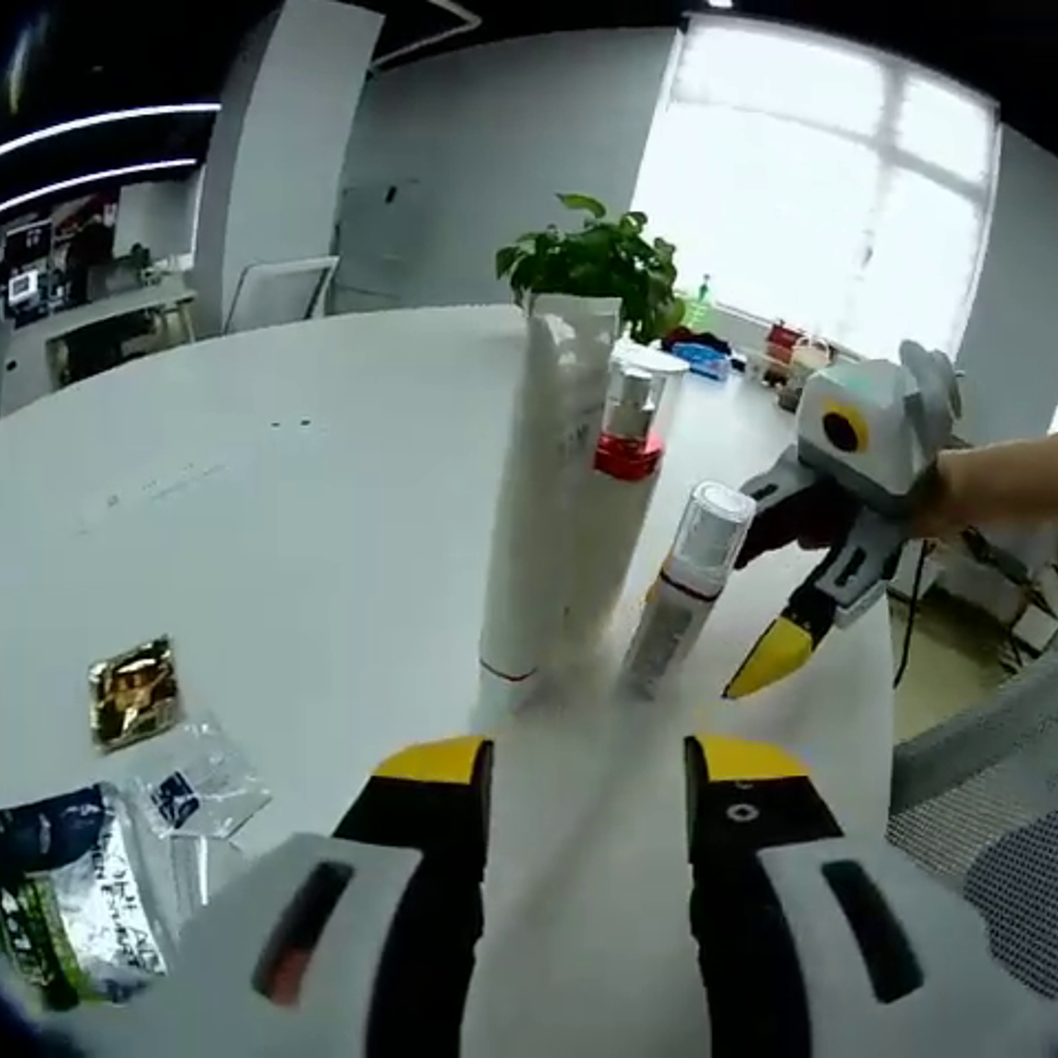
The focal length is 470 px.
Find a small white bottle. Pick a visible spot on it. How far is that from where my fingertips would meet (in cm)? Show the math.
Where the fingertips would meet: pixel (570, 707), depth: about 12.4 cm
Small white bottle: pixel (695, 571), depth: about 19.0 cm
Ahead = object depth - fingertip depth = 19.0 - 12.4 = 6.6 cm
Right of the fingertips: about 5.1 cm
Down from the fingertips: about -3.2 cm
Straight-line distance = sqrt(ahead^2 + right^2 + down^2) = sqrt(6.6^2 + 5.1^2 + (-3.2)^2) = 8.9 cm
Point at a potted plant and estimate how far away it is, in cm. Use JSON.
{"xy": [607, 258], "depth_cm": 75.3}
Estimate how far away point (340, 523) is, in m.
0.31
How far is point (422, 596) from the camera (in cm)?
27.3
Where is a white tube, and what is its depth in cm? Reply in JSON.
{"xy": [574, 331], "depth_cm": 12.6}
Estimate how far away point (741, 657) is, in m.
0.28
